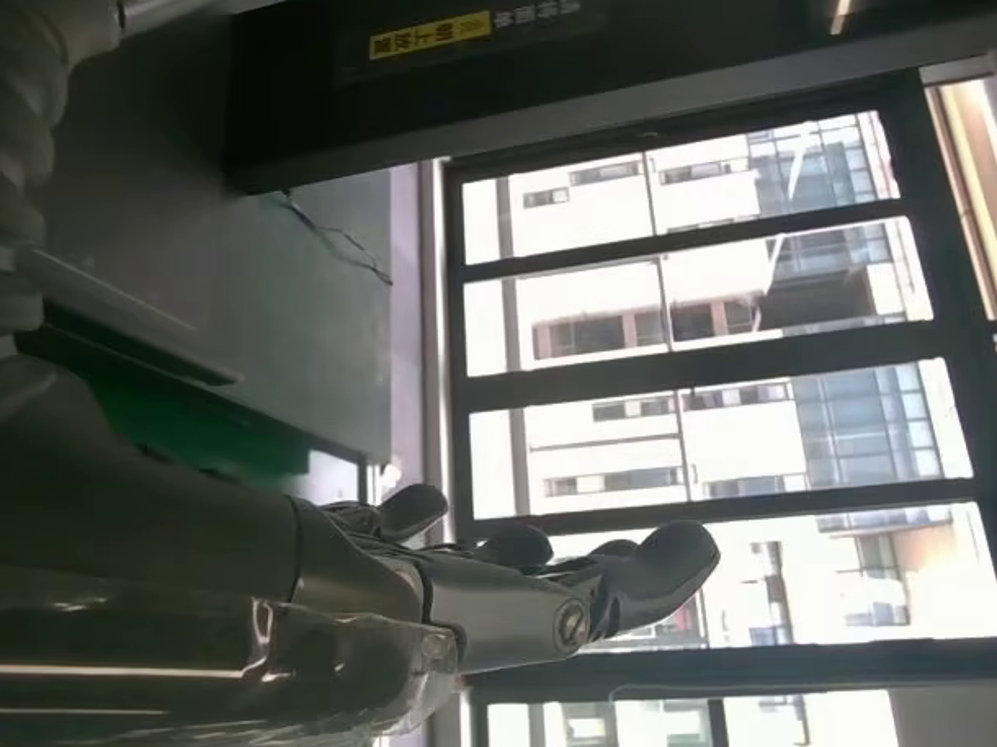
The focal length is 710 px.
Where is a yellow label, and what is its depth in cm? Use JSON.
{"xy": [471, 26], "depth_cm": 46.5}
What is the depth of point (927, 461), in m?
2.255
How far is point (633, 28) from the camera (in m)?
0.443
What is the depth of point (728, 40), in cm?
43.1
